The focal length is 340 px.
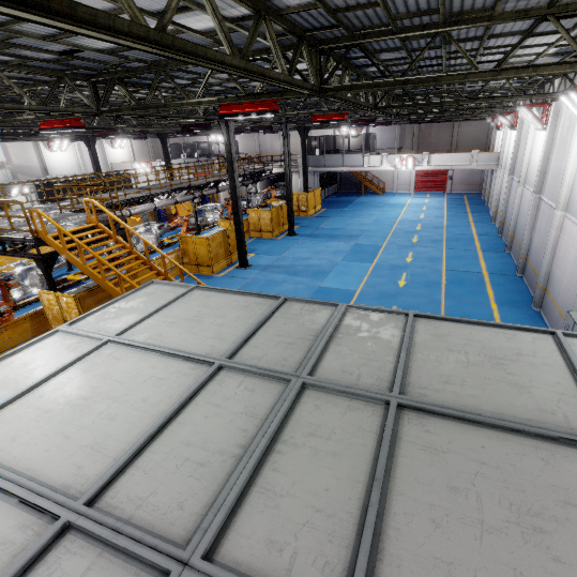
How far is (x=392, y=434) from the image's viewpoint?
3.15m

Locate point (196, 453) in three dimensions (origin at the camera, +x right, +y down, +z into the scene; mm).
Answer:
(-821, 1483, 3129)

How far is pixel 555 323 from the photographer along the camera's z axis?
1205cm

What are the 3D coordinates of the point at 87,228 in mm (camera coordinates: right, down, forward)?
(-8177, -2449, 14339)

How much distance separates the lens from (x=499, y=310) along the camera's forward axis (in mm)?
14079

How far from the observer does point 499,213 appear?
25.6 m

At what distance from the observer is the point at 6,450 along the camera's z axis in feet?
10.9

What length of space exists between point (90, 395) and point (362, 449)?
3048mm

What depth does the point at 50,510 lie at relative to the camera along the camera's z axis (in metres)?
2.69

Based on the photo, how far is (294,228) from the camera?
2923cm

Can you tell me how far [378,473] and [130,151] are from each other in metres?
55.2

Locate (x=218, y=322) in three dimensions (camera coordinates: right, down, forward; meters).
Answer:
(-1.06, 0.53, 5.35)

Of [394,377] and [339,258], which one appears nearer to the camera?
[394,377]

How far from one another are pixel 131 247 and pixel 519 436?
46.8ft

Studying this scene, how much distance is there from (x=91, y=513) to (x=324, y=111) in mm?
16703

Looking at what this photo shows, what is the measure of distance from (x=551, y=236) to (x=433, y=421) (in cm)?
1329

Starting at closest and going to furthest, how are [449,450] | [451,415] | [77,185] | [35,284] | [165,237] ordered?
[449,450] → [451,415] → [77,185] → [35,284] → [165,237]

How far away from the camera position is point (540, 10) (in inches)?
252

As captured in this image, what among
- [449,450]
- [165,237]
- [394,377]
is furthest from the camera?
[165,237]

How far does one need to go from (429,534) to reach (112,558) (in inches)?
85.6

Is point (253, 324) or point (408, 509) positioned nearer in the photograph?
point (408, 509)

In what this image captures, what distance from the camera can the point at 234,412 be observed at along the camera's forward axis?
356cm

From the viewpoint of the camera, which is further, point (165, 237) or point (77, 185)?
point (165, 237)
